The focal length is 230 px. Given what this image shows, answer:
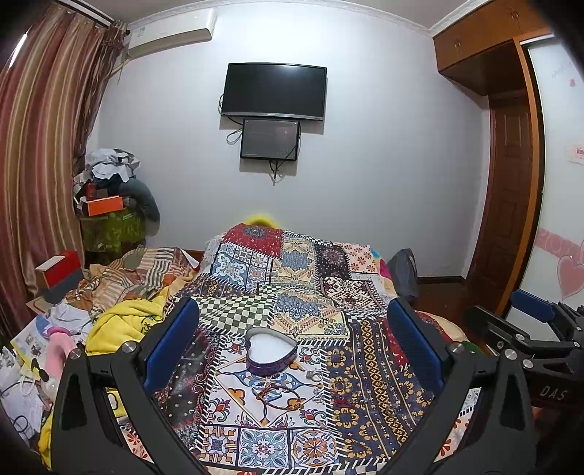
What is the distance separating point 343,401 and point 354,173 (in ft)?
5.112

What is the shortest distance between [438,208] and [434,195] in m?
0.136

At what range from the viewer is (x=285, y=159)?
1500 mm

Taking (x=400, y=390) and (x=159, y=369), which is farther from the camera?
(x=400, y=390)

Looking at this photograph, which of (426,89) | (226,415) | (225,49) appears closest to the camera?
(226,415)

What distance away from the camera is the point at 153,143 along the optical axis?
146.2 cm

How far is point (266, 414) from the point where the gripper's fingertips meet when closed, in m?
0.259

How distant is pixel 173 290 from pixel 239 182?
3.646 ft

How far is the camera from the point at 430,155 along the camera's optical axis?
1563 mm

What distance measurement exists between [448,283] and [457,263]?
226 mm

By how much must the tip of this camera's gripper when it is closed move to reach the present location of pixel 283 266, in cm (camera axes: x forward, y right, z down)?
(72.5, -3.5, 8.6)

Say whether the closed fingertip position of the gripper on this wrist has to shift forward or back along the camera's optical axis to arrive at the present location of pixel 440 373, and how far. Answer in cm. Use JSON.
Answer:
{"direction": "back", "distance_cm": 7.2}

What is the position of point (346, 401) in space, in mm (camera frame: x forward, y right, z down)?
(288, 89, 273)

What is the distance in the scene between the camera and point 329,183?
1626mm

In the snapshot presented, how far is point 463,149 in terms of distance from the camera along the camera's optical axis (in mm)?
1544

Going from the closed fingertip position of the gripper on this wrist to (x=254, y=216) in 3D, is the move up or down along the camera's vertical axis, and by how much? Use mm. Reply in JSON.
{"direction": "up", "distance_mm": 175}

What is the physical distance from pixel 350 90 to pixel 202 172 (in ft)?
4.256

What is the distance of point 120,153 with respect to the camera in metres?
1.244

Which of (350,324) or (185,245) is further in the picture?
(185,245)

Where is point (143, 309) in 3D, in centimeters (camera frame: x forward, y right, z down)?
(49.1, -40.7, 20.3)

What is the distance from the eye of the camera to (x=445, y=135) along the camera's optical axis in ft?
4.951

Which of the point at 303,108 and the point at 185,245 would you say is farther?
the point at 185,245

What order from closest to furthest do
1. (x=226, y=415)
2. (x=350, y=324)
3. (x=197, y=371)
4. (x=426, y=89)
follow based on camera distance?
1. (x=226, y=415)
2. (x=197, y=371)
3. (x=350, y=324)
4. (x=426, y=89)

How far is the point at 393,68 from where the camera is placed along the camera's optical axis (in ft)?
4.416

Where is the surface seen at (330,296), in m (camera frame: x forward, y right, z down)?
(0.742, 0.130, 0.210)

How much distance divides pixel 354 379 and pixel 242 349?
22.1 cm

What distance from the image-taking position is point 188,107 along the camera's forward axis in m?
1.405
